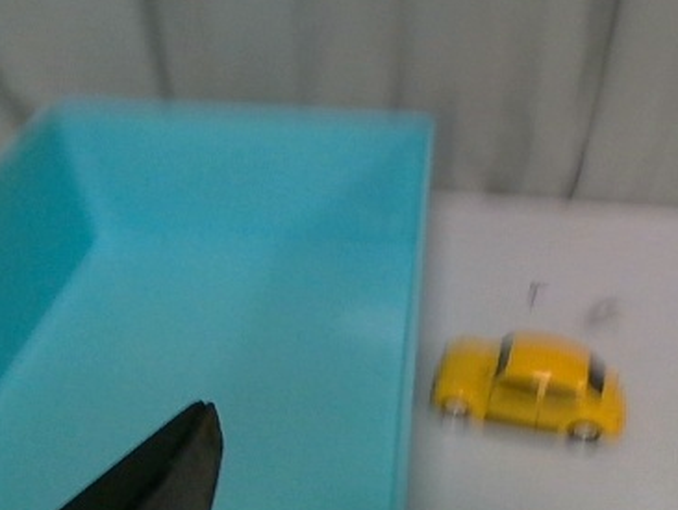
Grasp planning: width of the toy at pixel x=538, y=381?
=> 4.9 cm
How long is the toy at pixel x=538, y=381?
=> 10.1 cm
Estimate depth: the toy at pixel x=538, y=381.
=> 38.3 cm
